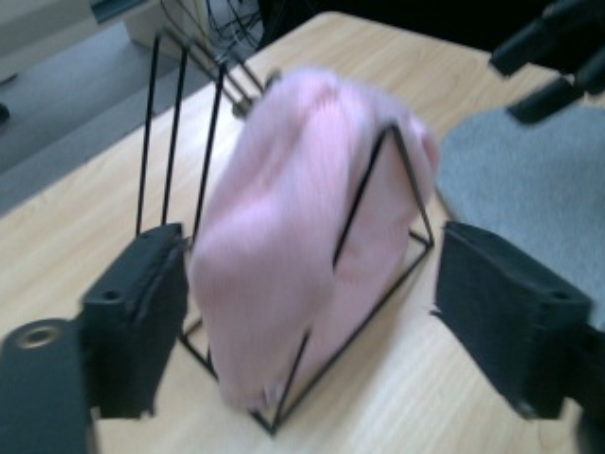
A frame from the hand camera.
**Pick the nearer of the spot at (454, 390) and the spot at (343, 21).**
The spot at (454, 390)

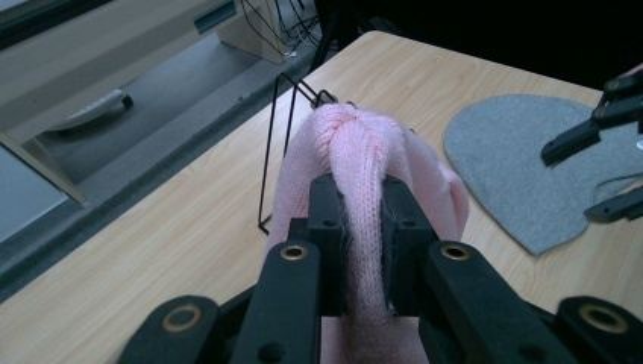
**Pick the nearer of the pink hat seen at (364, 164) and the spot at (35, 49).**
The pink hat seen at (364, 164)

